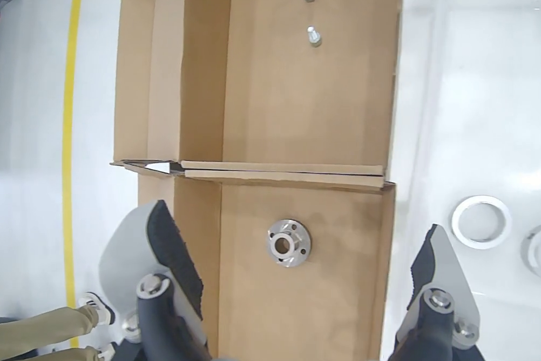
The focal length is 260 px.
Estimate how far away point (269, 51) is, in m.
0.301
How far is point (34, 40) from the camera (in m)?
1.556
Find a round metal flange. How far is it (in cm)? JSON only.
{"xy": [288, 238], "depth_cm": 28.5}
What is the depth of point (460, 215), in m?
0.244
